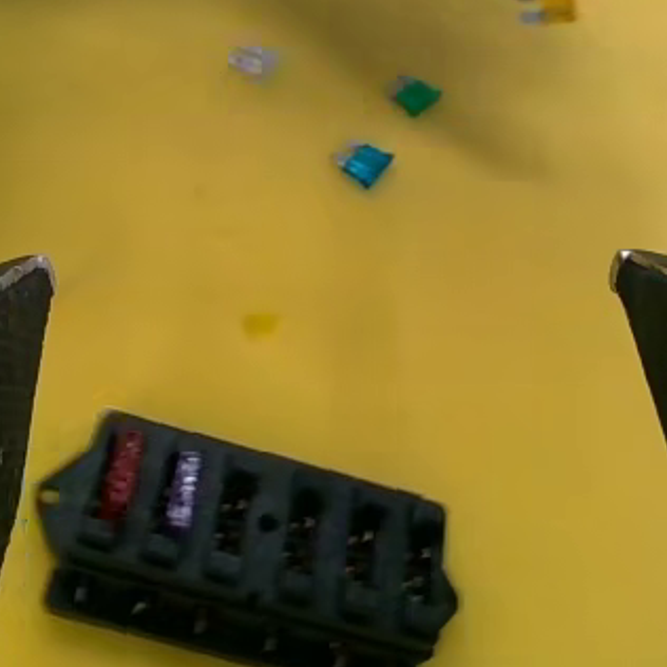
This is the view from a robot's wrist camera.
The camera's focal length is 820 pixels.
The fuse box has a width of 4.5 cm.
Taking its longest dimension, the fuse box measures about 10.2 cm.
